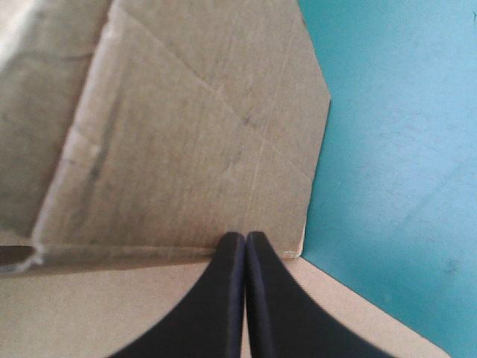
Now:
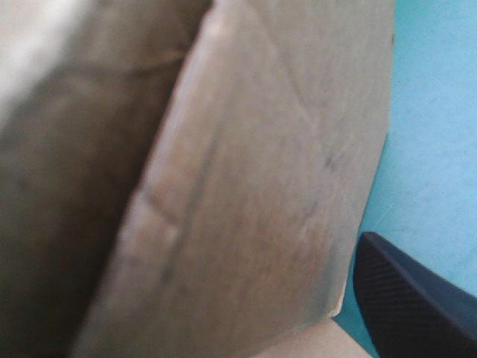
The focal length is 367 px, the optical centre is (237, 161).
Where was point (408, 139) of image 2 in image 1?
[352, 125]
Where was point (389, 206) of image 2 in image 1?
[338, 185]
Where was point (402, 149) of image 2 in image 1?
[347, 134]
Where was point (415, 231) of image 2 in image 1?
[360, 205]
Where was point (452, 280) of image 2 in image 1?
[392, 244]
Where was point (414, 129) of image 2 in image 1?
[356, 116]
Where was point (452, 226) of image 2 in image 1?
[390, 198]
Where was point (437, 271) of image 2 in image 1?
[379, 237]
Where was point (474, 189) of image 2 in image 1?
[407, 165]
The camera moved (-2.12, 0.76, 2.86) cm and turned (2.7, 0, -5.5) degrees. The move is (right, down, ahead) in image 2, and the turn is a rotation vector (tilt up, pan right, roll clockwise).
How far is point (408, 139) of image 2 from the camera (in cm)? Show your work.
Match in image 1: (352, 125)
Lens distortion: small
Without the rotation = (352, 125) rotated by (-2.7, 0, 5.5) degrees = (354, 154)
Disparity in x = 354 - 408 = -54 px
Pixels from centre = 354 - 237 = 117 px
Depth = (focal length · move right - pixels from centre · move ahead) / disparity = (367 · (-2.12) - 117 · 2.86) / (-54) = (-778.04 - 334.62) / (-54) = -1112.66 / (-54) = 20.6 cm
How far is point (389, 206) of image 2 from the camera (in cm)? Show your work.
Match in image 1: (338, 185)
Lens distortion: small
Without the rotation = (338, 185) rotated by (-2.7, 0, 5.5) degrees = (335, 212)
Disparity in x = 335 - 389 = -54 px
Pixels from centre = 335 - 237 = 98 px
Depth = (focal length · move right - pixels from centre · move ahead) / disparity = (367 · (-2.12) - 98 · 2.86) / (-54) = (-778.04 - 280.28) / (-54) = -1058.32 / (-54) = 19.6 cm
